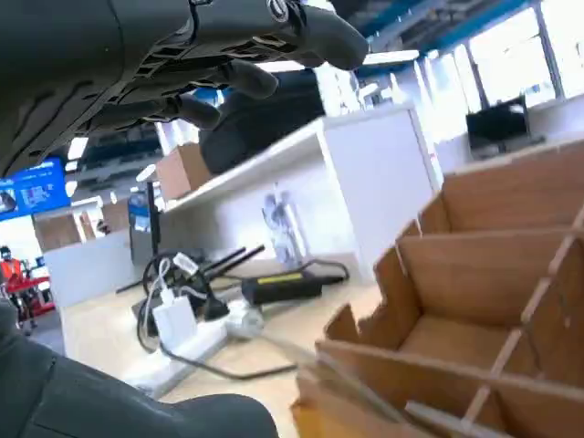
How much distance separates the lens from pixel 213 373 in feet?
1.296

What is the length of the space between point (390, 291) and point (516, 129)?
7.296ft

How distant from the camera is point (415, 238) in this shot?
0.233m

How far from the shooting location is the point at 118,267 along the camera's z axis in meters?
1.393

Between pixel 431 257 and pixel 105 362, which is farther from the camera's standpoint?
pixel 105 362

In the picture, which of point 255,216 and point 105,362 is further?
point 255,216

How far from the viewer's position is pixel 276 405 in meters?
0.305

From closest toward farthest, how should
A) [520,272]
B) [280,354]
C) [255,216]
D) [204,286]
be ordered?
[520,272] < [280,354] < [204,286] < [255,216]

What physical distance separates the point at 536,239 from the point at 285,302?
40.8cm

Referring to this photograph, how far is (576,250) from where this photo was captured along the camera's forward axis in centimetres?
16.1

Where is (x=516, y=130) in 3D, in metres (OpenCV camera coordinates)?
(1.171, -0.465, 2.095)

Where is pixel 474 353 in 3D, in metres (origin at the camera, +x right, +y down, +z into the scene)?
(0.091, 0.067, 0.199)

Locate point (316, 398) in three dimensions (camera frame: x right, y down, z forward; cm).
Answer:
(1.1, 8.7, 18.8)

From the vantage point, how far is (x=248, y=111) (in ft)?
2.052

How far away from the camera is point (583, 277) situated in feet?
0.531

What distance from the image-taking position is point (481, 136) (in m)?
2.218

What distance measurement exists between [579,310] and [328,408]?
112 mm

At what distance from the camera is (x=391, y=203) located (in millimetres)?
572

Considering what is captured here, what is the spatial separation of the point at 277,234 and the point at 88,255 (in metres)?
0.837

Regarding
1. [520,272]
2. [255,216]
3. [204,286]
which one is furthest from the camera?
[255,216]

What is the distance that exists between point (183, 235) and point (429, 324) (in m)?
1.270

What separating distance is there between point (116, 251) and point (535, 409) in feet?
4.817

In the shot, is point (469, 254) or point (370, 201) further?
point (370, 201)
